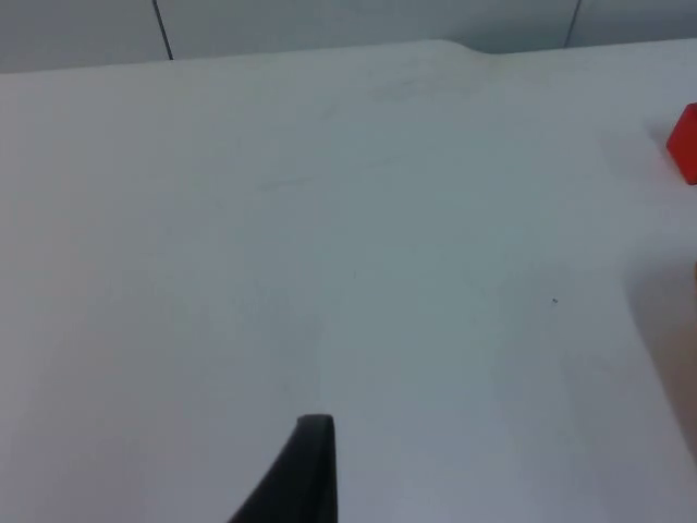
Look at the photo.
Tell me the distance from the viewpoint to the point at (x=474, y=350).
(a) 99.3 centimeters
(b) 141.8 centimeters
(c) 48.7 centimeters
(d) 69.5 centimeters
c
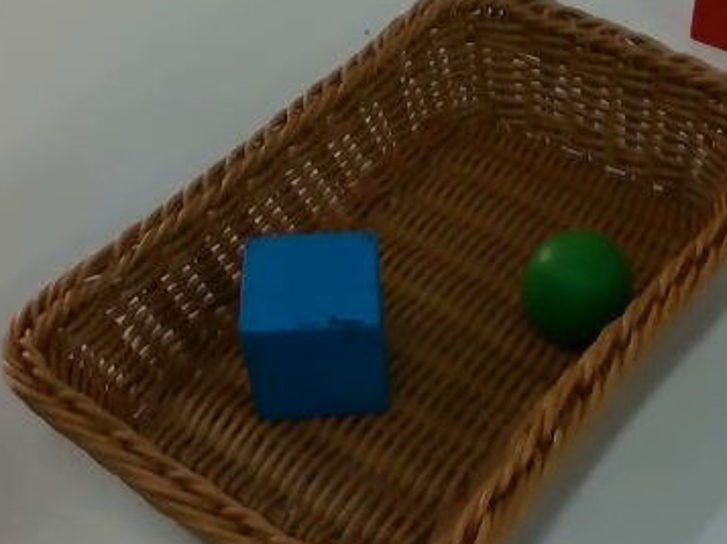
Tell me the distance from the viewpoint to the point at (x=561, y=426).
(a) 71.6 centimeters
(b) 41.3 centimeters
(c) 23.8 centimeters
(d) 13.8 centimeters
b
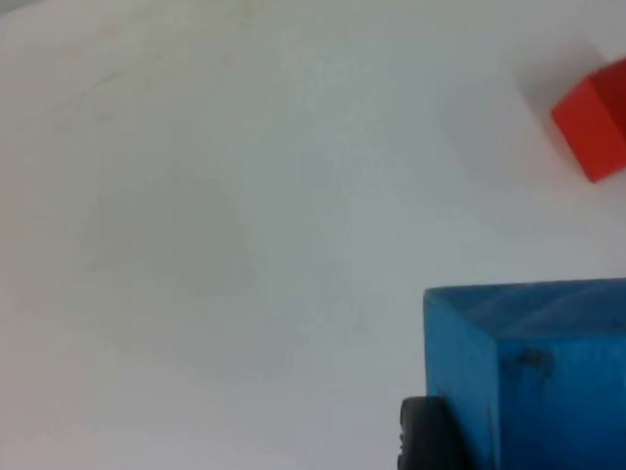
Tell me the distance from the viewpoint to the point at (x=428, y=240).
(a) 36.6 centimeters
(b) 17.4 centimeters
a
